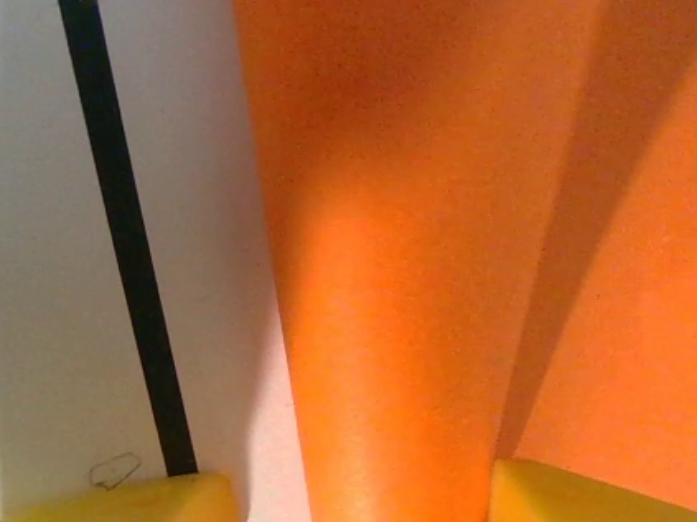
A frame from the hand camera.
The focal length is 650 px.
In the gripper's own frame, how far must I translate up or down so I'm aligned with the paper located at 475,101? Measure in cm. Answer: Up by 5.2 centimetres.
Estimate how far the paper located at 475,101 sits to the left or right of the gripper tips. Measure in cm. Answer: Right by 1.6 centimetres.
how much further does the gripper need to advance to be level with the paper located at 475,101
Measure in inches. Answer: 0.7 inches.
